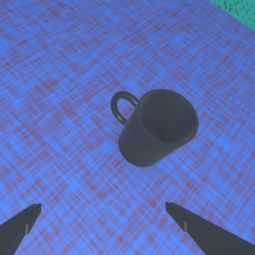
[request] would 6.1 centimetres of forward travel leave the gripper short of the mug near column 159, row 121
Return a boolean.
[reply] true
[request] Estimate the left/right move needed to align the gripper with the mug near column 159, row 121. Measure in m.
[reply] right: 0.095
